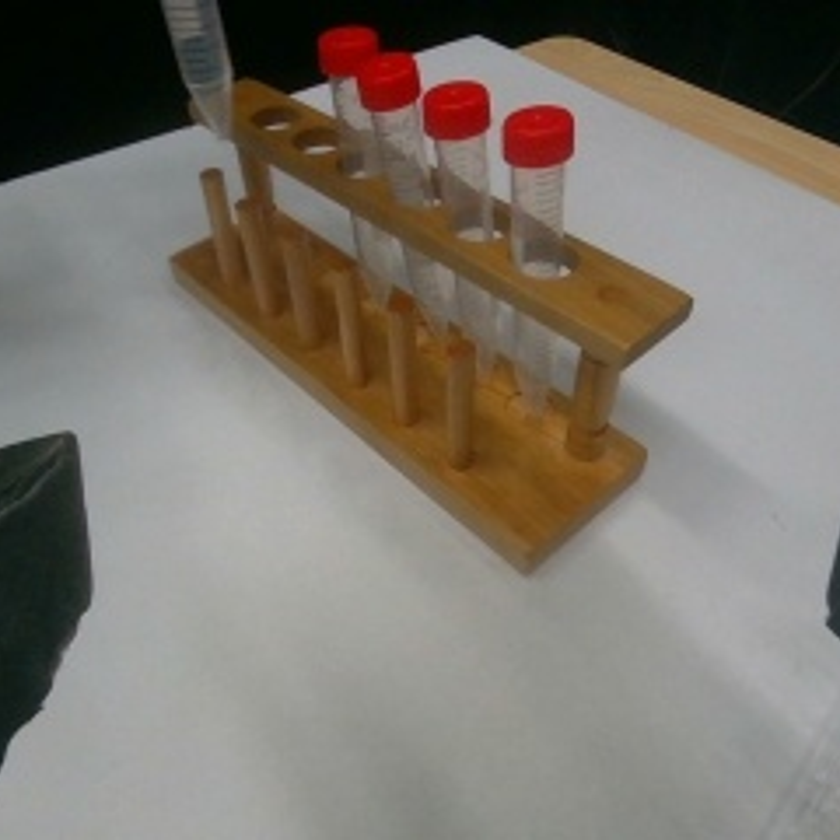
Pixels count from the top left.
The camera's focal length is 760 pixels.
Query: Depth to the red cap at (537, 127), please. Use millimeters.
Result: 216 mm from the camera.
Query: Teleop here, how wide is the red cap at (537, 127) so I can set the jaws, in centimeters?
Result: Around 1.9 cm across.
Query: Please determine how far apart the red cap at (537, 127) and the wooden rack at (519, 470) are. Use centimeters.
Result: The distance is about 12.0 cm.
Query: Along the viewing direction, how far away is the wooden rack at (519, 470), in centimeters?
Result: Depth: 27.8 cm.
